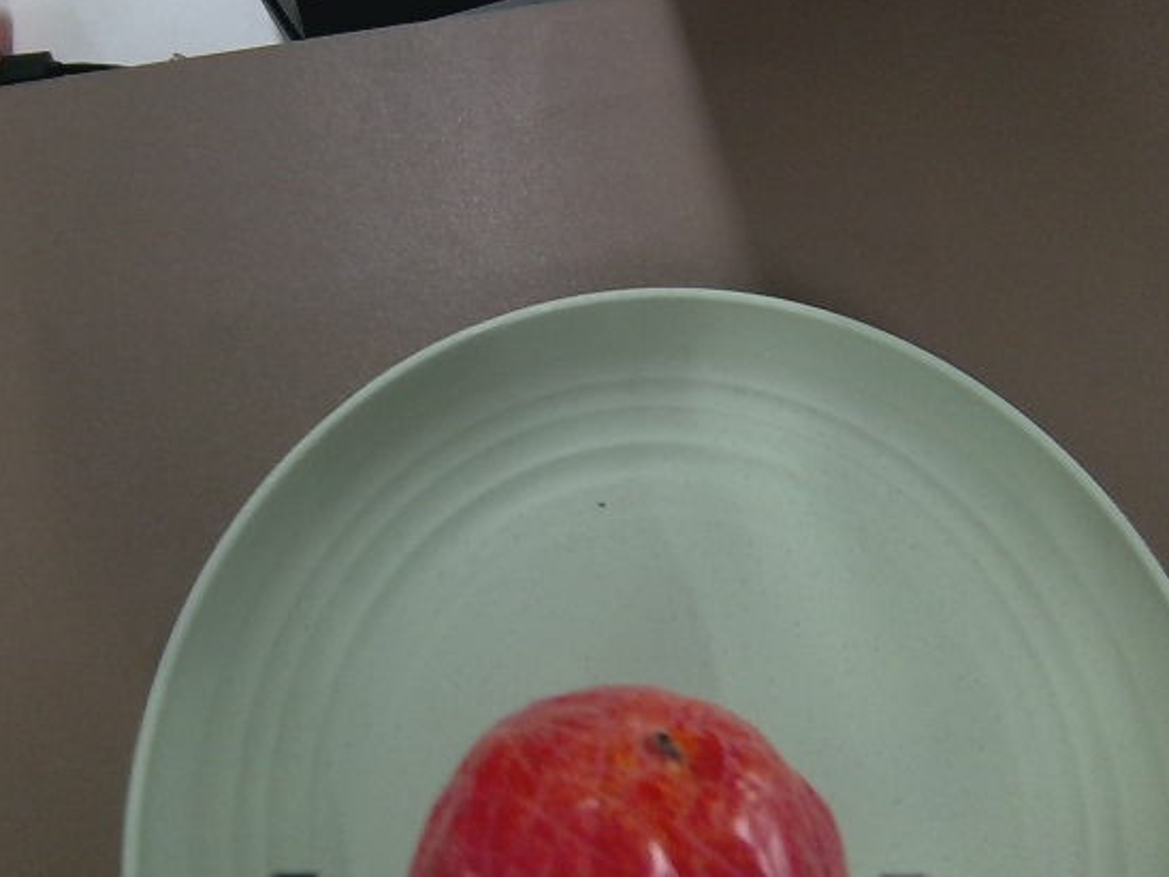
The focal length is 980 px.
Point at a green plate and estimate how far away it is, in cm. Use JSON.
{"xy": [739, 502], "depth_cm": 23.6}
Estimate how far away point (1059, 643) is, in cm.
22.1
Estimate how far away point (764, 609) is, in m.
0.23
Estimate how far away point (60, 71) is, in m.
0.35
